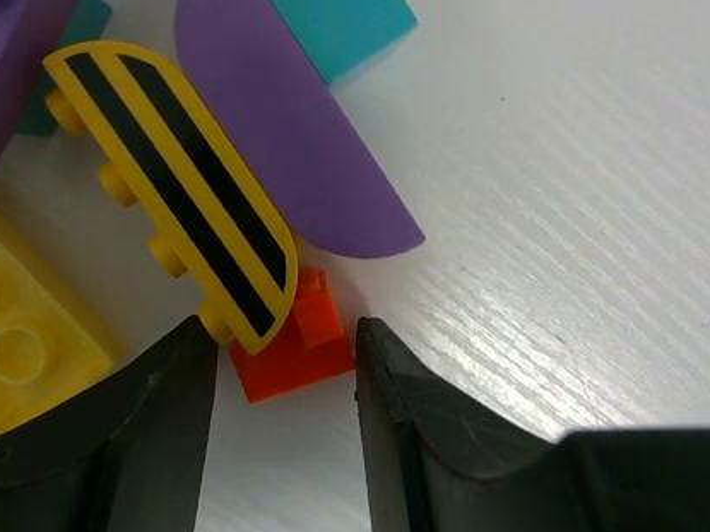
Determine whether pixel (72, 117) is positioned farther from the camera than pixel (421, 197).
No
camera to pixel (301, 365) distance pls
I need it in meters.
Close to 0.142 m.
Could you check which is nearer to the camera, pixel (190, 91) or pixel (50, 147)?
That's pixel (190, 91).
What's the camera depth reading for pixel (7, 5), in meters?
Approximately 0.101 m.
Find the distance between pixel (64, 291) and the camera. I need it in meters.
It's 0.142 m away.
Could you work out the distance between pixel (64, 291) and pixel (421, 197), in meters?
Approximately 0.081 m.
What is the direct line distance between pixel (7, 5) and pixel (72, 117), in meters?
Somewhere around 0.022 m.
